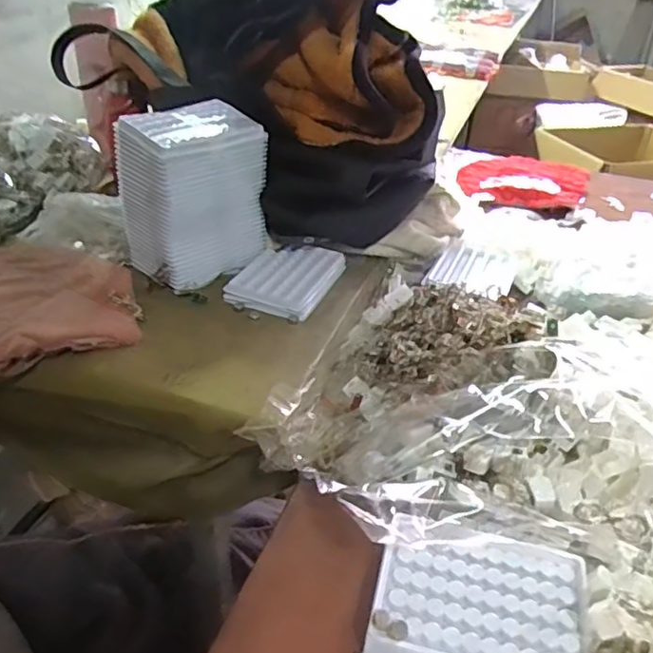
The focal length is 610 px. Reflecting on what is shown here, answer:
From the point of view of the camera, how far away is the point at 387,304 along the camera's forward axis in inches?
25.20

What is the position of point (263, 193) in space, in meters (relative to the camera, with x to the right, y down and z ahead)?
(-0.068, -0.145, 0.667)

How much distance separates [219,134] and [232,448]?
311 mm

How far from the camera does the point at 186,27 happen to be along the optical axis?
75.8 cm

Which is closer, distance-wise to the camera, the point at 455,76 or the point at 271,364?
the point at 271,364

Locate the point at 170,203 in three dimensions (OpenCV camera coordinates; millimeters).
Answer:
(-148, -117, 582)

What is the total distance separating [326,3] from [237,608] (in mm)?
634

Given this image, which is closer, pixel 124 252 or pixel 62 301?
pixel 62 301

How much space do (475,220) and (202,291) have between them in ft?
1.370

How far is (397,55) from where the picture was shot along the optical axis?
0.717m

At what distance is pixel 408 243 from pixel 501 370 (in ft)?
0.756

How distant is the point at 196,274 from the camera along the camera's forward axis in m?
0.639

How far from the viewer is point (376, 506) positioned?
0.353 metres

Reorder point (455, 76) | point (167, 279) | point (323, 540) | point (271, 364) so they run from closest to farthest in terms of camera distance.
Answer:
point (323, 540) < point (271, 364) < point (167, 279) < point (455, 76)

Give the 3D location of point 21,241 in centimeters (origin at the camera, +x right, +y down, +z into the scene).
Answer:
(-34.2, -9.5, 68.5)

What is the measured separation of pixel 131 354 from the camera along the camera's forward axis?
54.9 cm

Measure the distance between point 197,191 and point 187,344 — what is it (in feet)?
0.508

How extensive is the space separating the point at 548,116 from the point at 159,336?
82.38 inches

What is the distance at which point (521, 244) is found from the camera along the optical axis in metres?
0.803

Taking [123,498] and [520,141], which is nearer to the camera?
[123,498]

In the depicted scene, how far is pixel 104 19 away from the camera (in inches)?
31.66

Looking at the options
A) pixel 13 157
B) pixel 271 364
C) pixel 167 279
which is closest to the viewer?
pixel 271 364

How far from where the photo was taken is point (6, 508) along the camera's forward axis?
1106 mm
